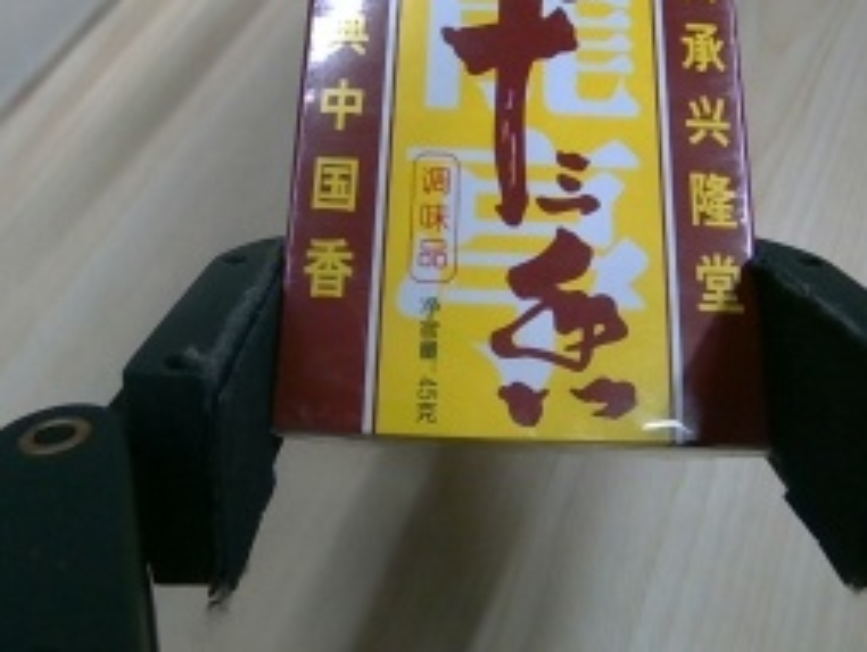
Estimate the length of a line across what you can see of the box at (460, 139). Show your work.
Real size ~ 5.4 cm
Edge pixels: (298, 139), (742, 139)
Apparent size = 742 - 298 = 444 px
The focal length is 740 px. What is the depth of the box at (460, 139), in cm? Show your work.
Distance from the camera = focal length * real size / apparent size = 740 * 5.4 / 444 = 9.0 cm
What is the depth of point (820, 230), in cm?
17.8
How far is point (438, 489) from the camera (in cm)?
14.2
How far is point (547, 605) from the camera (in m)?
0.135
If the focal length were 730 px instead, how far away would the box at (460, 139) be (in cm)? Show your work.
Distance from the camera = focal length * real size / apparent size = 730 * 5.4 / 444 = 8.9 cm
